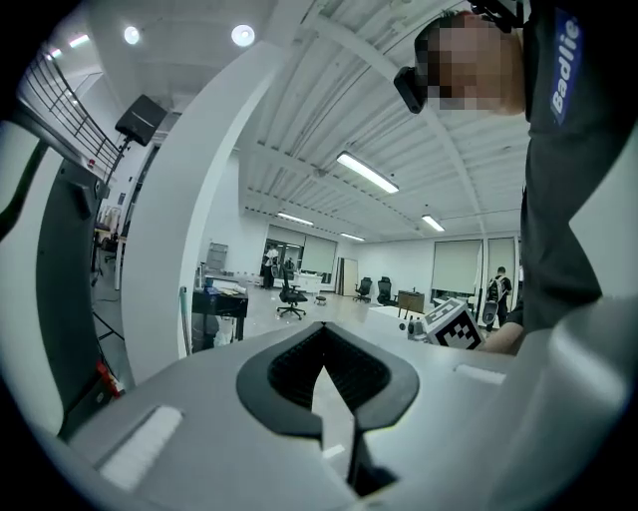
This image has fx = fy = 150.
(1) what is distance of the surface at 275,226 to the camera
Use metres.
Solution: 4.81 m.
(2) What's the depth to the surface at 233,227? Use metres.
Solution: 4.95 m.
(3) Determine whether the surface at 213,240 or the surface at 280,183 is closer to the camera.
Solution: The surface at 280,183.
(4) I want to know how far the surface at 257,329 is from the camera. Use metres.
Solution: 2.17 m.
